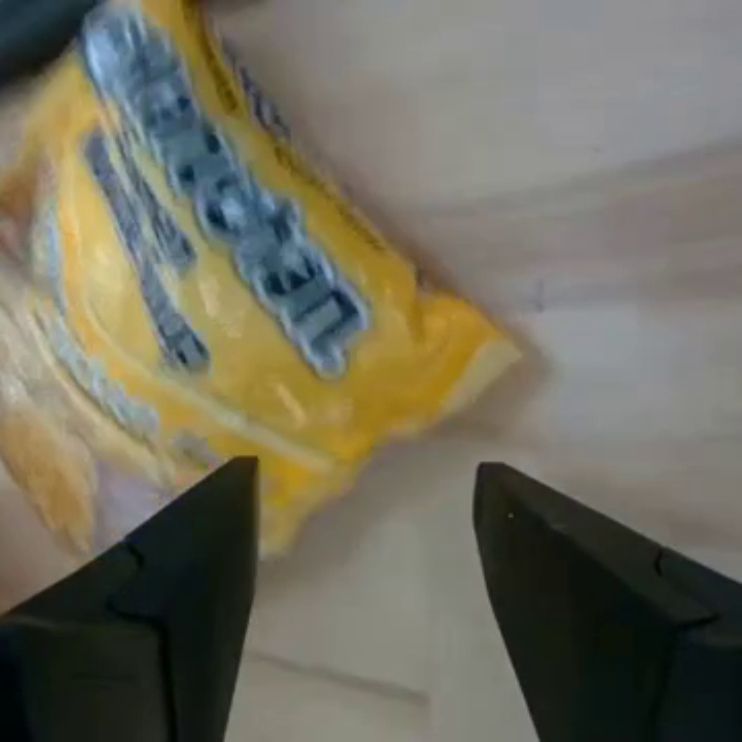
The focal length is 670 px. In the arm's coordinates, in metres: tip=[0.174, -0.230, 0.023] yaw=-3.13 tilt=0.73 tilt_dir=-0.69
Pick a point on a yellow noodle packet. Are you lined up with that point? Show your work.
Yellow noodle packet: pixel (205, 326)
Going straight down, the gripper lands at: (455, 475)
Error right in the image: about -0.033 m
Error up in the image: about 0.028 m
Image right, in the arm's axes = (cos(yaw), sin(yaw)) = (cos(-3.13), sin(-3.13)) = (-1.000, -0.012)
Image up, in the arm's axes = (-sin(yaw), cos(yaw)) = (0.012, -1.000)
Move = error right * image right + error up * image up = -0.033 * (-1.000, -0.012) + 0.028 * (0.012, -1.000) = (0.033, -0.028) m
New position = tip + move = (0.174, -0.230) + (0.033, -0.028) = (0.207, -0.258) m
Distance to move = sqrt(0.033^2 + (-0.028)^2) = 0.043 m
Lined up (within 0.02 m)? 0.043 >= 0.02, so no
